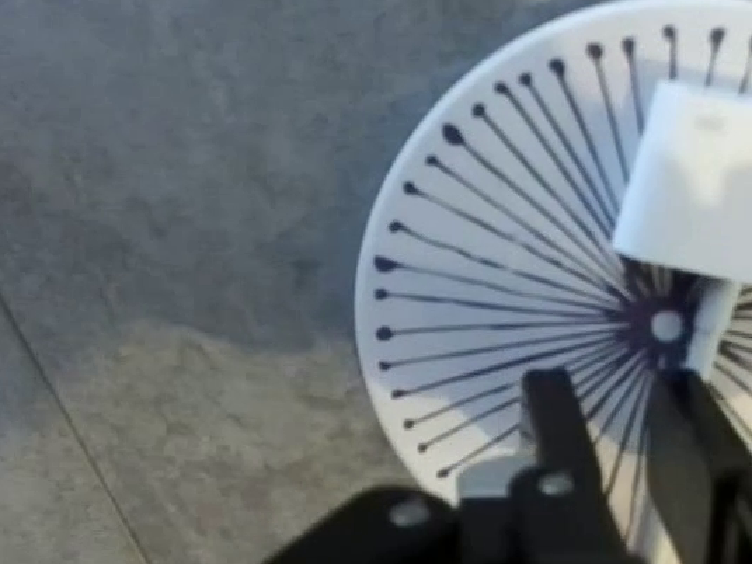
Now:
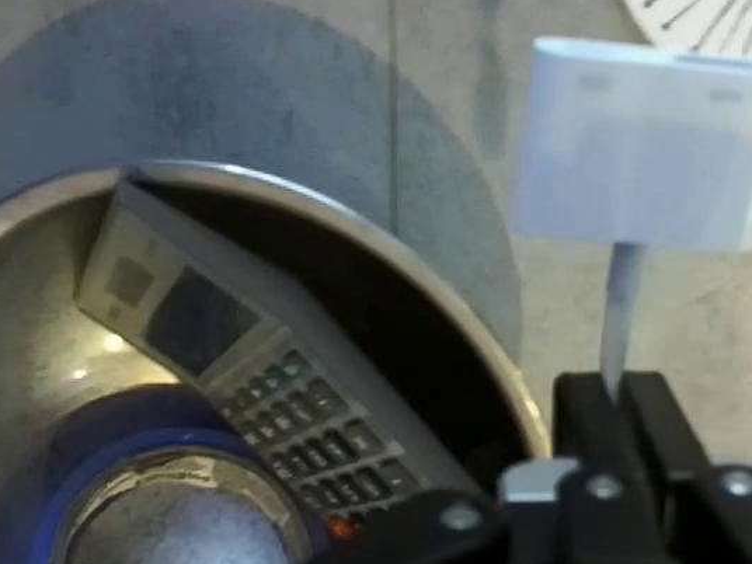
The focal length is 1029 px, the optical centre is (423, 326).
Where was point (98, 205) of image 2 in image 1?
out of view
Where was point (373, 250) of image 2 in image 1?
out of view
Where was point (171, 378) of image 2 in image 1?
out of view
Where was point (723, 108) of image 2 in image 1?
moved
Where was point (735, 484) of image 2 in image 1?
on the gripper
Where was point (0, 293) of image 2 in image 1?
out of view
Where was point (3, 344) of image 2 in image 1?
out of view
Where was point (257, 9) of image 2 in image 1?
out of view
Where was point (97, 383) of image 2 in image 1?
out of view
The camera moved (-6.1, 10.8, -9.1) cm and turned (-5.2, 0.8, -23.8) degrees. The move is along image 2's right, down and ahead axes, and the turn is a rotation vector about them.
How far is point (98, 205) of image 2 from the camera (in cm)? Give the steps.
In image 1: out of view, so can't triangulate
Depth by eye ≈ 27.5 cm
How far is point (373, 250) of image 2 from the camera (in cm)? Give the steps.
In image 1: out of view, so can't triangulate
Depth by eye ≈ 25.0 cm
